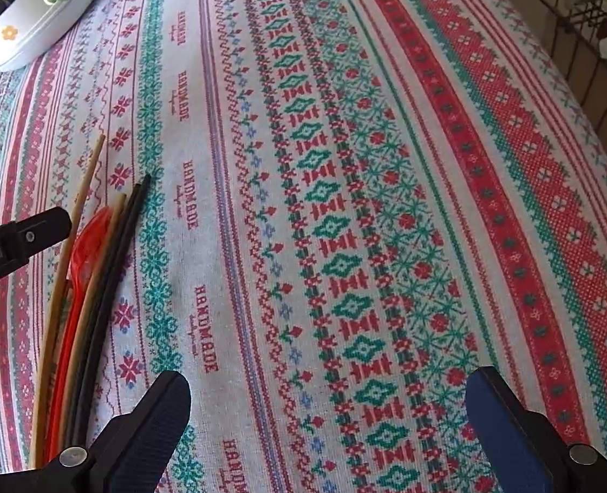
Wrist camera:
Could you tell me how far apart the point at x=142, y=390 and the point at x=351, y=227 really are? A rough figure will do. Approx. 129 mm.
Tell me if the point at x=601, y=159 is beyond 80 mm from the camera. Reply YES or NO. YES.
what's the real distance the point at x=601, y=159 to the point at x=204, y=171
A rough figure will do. Approx. 201 mm.
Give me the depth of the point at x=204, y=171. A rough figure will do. Approx. 205 mm.
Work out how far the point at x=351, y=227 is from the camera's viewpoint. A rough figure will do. Approx. 172 mm.
